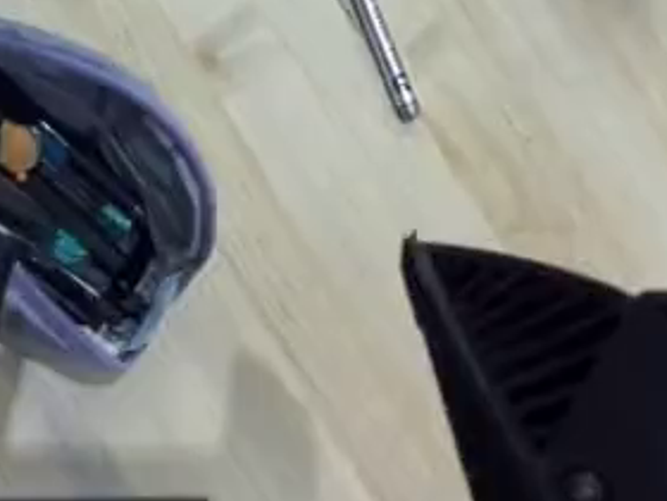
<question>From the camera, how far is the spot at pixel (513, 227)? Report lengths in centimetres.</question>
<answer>49.3 cm</answer>
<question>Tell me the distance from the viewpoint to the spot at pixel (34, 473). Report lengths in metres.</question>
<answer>0.381 m</answer>
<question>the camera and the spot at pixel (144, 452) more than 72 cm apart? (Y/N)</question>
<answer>N</answer>
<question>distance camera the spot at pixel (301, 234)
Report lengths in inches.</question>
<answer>17.5 in</answer>
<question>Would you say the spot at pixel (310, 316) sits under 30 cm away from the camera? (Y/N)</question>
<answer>N</answer>
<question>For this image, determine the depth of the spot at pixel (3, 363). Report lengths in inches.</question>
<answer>15.0 in</answer>
